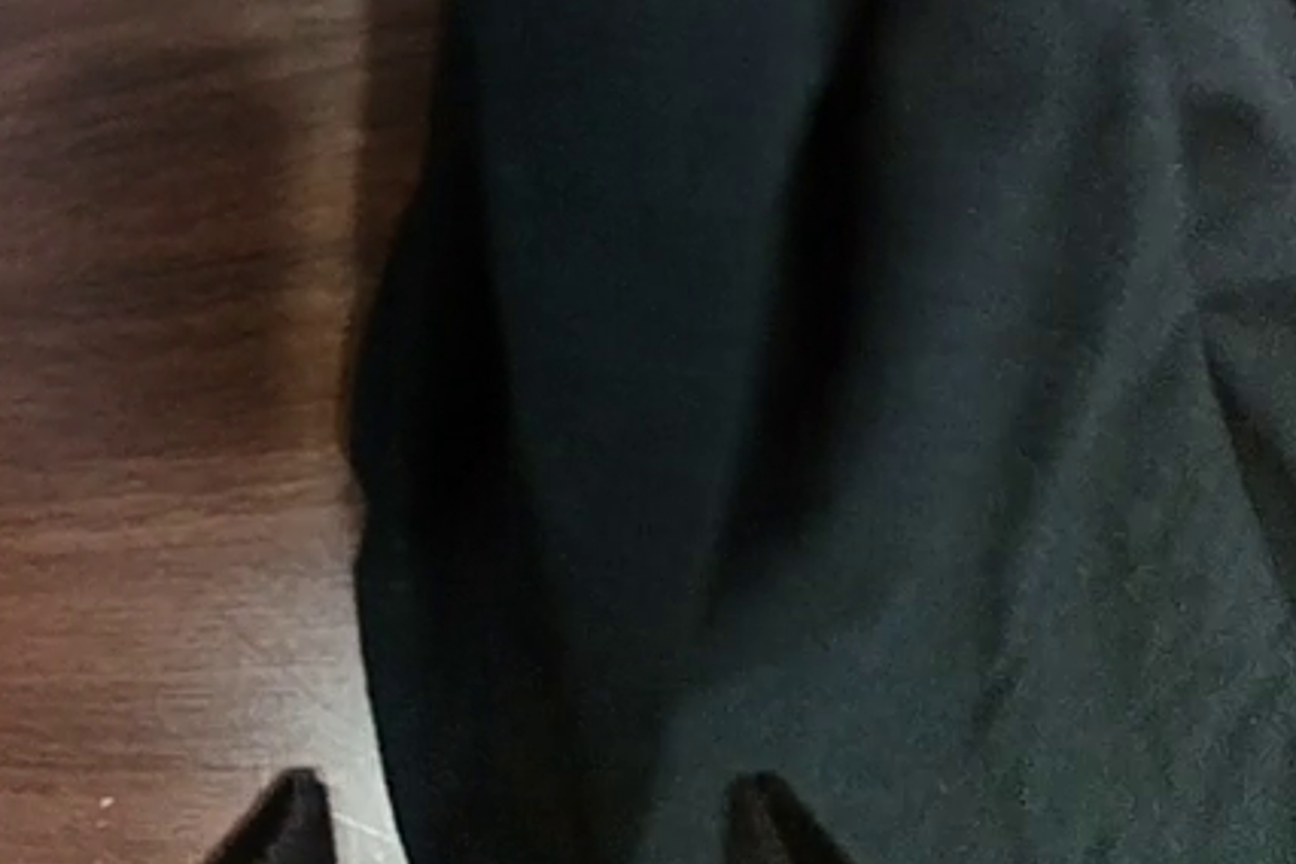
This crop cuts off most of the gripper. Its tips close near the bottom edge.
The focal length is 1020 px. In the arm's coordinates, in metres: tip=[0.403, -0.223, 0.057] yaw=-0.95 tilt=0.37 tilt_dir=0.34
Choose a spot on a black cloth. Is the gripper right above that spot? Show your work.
Black cloth: at (914, 369)
Going straight down, the gripper lands at: (496, 649)
Error right in the picture ≈ 0.057 m
Error up in the picture ≈ 0.039 m
Picture right, in the arm's axes = (cos(yaw), sin(yaw)) = (cos(-0.95), sin(-0.95)) = (0.582, -0.813)
Picture up, in the arm's axes = (-sin(yaw), cos(yaw)) = (0.813, 0.582)
Move = error right × picture right + error up × picture up = 0.057 × (0.582, -0.813) + 0.039 × (0.813, 0.582) = (0.065, -0.024) m
New position = tip + move = (0.403, -0.223) + (0.065, -0.024) = (0.468, -0.247) m
Length of the move = √(0.065² + (-0.024)²) = 0.069 m
Lined up (within 0.02 m)? 0.069 ≥ 0.02, so no
